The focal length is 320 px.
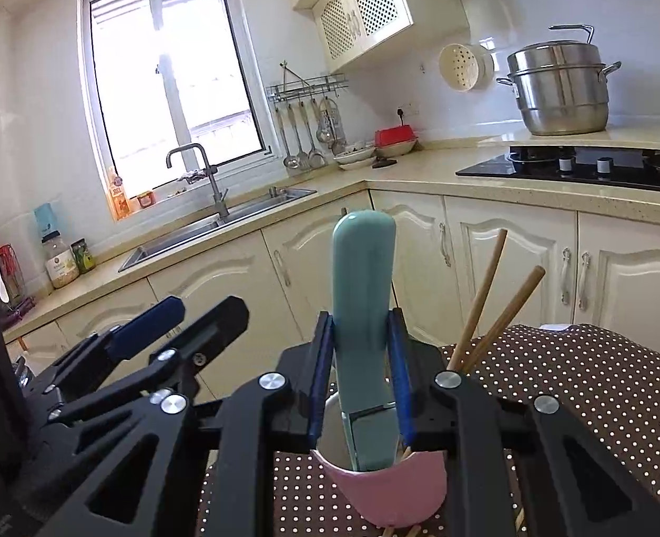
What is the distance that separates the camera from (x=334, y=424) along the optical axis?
212mm

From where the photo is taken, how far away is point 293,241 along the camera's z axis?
44.59 inches

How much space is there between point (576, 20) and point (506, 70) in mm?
395

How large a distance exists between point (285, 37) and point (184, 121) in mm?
705

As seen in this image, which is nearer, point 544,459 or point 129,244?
point 544,459

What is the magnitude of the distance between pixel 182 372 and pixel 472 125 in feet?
4.967

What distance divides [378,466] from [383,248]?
0.131m

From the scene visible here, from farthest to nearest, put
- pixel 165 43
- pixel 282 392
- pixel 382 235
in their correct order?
pixel 165 43 → pixel 382 235 → pixel 282 392

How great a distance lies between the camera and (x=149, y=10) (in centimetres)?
115.2

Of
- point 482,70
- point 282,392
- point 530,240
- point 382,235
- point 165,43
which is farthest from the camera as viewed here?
point 165,43

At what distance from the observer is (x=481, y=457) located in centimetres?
5.3

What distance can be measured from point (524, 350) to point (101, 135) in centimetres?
185.6

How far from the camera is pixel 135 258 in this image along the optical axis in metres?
1.108

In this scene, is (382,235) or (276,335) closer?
(382,235)

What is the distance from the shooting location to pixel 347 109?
1650 mm

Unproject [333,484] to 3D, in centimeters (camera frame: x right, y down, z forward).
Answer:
(-0.2, 20.3, 25.5)

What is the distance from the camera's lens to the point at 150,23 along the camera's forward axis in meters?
1.184

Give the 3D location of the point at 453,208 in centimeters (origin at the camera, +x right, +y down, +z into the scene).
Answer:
(33.7, -16.1, 83.0)

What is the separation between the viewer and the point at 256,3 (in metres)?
1.289

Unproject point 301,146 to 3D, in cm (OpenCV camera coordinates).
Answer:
(-15.7, -63.2, 160.8)

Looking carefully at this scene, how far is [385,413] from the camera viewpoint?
0.440 feet

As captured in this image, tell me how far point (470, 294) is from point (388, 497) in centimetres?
84.3

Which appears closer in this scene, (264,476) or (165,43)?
(264,476)
